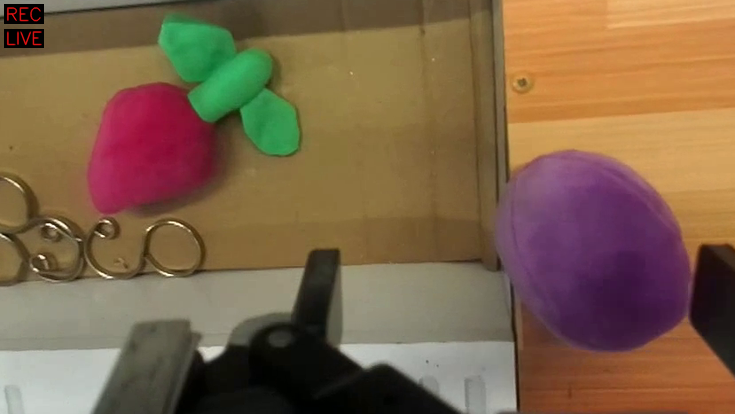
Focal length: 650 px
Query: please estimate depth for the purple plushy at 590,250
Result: 0.209 meters
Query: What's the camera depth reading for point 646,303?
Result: 0.208 meters
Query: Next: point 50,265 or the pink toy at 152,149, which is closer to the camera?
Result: the pink toy at 152,149
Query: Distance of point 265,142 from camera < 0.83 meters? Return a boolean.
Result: true
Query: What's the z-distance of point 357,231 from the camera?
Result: 0.371 meters
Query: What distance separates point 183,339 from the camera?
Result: 0.112 meters
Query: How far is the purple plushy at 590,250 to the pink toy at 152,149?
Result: 0.222 meters
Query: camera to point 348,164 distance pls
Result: 0.355 meters
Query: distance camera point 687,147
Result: 0.239 meters
